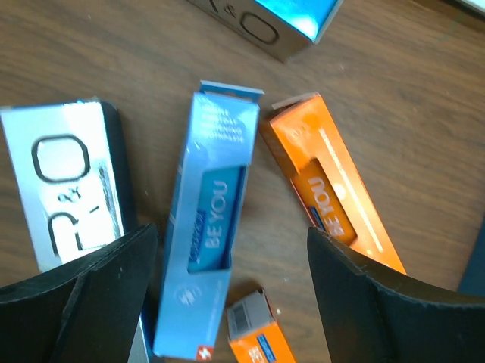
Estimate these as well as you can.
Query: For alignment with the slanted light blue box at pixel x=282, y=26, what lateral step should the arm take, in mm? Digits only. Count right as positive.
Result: 27
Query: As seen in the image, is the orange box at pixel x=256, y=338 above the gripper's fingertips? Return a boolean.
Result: False
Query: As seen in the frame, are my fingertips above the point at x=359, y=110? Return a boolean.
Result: False
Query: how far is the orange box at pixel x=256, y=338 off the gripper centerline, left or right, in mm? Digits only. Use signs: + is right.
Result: 14
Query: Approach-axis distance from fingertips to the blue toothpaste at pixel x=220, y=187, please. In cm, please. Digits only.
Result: 3.6
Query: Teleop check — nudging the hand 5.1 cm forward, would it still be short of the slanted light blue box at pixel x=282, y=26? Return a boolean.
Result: True
